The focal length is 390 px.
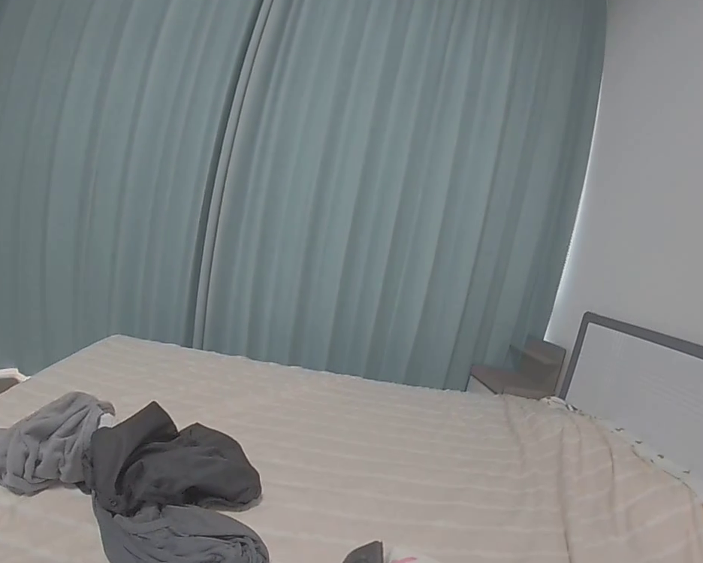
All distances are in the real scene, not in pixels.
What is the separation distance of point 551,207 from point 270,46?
5.050 feet

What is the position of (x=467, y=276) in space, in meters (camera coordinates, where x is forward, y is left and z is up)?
(1.840, -0.558, 0.034)

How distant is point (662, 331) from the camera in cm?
113.6

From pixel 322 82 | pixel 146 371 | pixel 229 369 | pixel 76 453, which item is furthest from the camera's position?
pixel 322 82

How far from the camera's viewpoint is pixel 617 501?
0.685 m

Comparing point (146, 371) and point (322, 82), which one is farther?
point (322, 82)

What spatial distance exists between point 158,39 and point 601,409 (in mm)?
2504

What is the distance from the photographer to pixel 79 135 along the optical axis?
1603mm

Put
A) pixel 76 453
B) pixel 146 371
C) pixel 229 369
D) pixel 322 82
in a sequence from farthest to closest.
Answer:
pixel 322 82 → pixel 229 369 → pixel 146 371 → pixel 76 453

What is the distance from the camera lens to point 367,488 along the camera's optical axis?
0.723 meters

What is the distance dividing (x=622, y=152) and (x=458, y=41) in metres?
0.933

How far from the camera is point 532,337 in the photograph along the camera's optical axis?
75.06 inches

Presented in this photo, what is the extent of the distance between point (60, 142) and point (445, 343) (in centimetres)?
210.1

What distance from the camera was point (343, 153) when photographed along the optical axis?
5.675ft

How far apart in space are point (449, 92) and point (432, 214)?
1.948 feet

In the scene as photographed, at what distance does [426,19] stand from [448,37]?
137mm

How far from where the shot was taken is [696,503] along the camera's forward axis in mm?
601

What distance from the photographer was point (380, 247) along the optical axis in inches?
70.31

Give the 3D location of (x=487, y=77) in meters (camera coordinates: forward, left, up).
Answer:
(1.748, -0.631, 1.008)

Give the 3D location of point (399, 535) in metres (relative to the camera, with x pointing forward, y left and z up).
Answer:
(0.584, -0.080, -0.441)

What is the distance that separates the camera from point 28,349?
168.5 cm

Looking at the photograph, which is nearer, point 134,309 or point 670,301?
point 670,301
